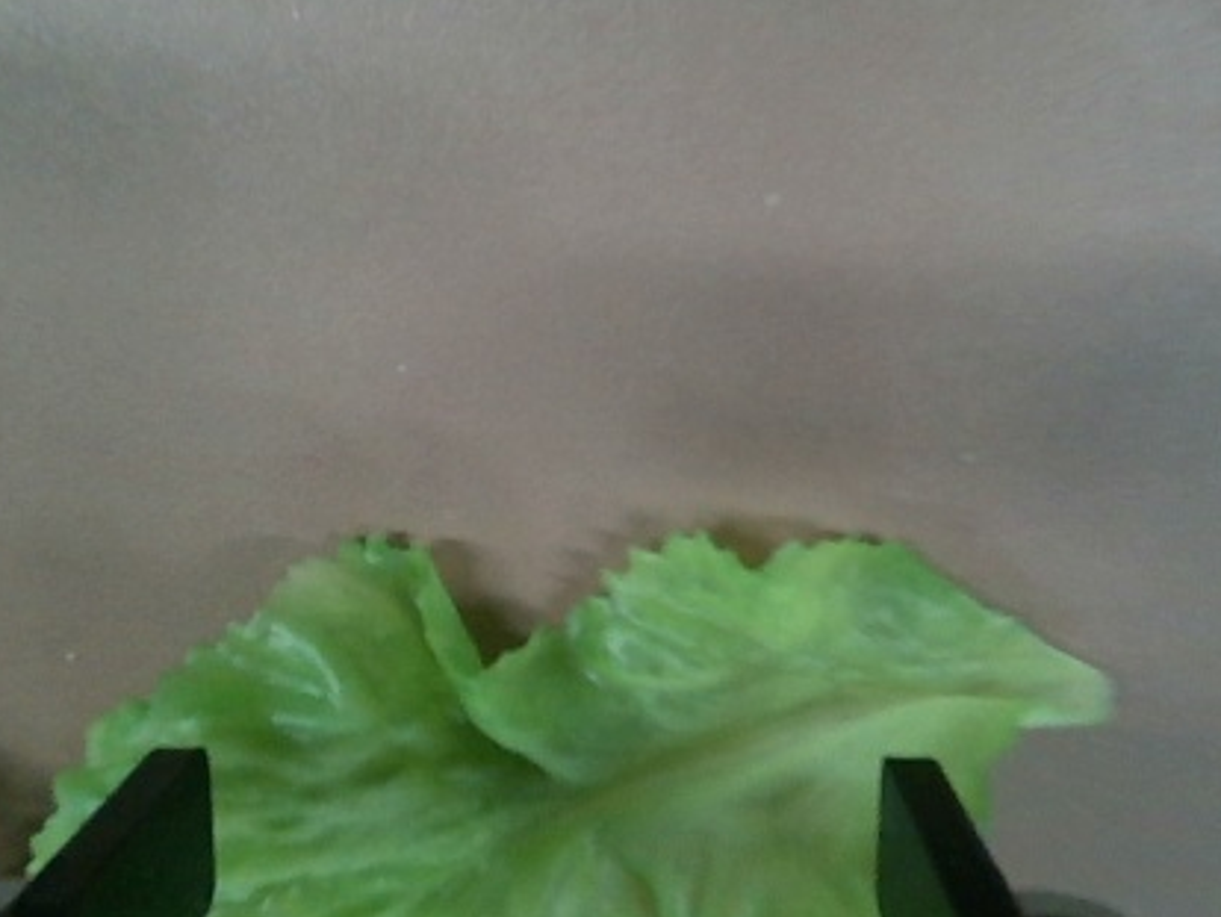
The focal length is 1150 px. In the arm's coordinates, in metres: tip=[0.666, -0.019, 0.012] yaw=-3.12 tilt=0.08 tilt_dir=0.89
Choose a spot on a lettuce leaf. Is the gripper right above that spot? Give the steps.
Lettuce leaf: pixel (520, 862)
Where the gripper would land: (557, 766)
Error right in the picture ≈ -0.006 m
Error up in the picture ≈ -0.014 m
Picture right, in the arm's axes = (cos(yaw), sin(yaw)) = (cos(-3.12), sin(-3.12)) = (-1.000, -0.022)
Picture up, in the arm's axes = (-sin(yaw), cos(yaw)) = (0.022, -1.000)
Move = error right × picture right + error up × picture up = -0.006 × (-1.000, -0.022) + (-0.014) × (0.022, -1.000) = (0.006, 0.014) m
New position = tip + move = (0.666, -0.019) + (0.006, 0.014) = (0.672, -0.005) m
Length of the move = √(0.006² + 0.014²) = 0.015 m
Lined up (within 0.02 m)? 0.015 < 0.02, so yes
